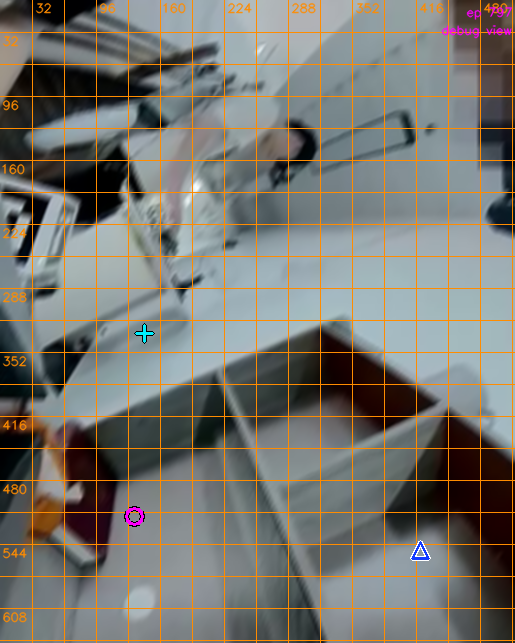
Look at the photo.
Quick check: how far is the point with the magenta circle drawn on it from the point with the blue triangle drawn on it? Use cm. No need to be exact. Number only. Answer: 44
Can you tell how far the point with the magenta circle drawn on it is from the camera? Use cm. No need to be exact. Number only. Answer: 42
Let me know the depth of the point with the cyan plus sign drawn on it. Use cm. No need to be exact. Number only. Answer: 157
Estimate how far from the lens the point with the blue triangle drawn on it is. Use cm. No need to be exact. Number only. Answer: 28
